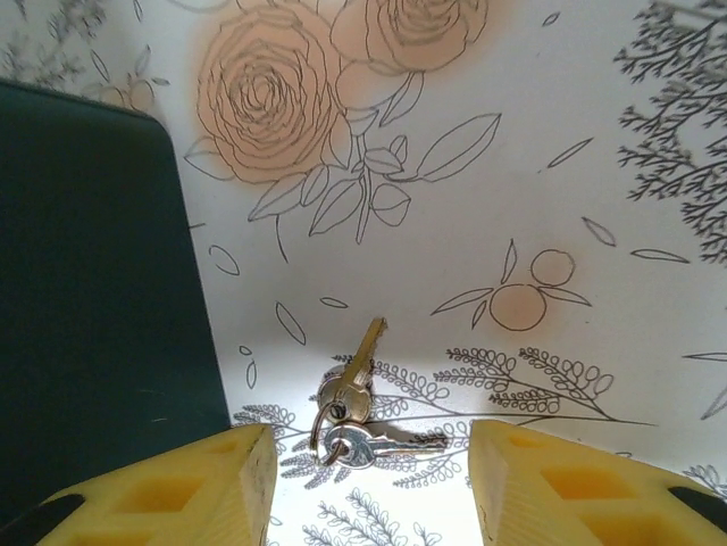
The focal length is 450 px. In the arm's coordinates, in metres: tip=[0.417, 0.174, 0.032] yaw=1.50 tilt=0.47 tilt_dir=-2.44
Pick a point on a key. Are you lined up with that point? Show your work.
Key: at (354, 375)
Going straight down, the gripper lands at: (394, 410)
Offset right in the picture ≈ -0.010 m
Offset up in the picture ≈ 0.007 m
Picture right, in the arm's axes = (cos(yaw), sin(yaw)) = (cos(1.50), sin(1.50)) = (0.071, 0.997)
Picture up, in the arm's axes = (-sin(yaw), cos(yaw)) = (-0.997, 0.071)
Move = offset right × picture right + offset up × picture up = -0.010 × (0.071, 0.997) + 0.007 × (-0.997, 0.071) = (-0.008, -0.009) m
Goal = tip + move = (0.417, 0.174) + (-0.008, -0.009) = (0.409, 0.165) m
Distance to move = √((-0.008)² + (-0.009)²) = 0.012 m
Lined up (within 0.02 m)? 0.012 < 0.02, so yes
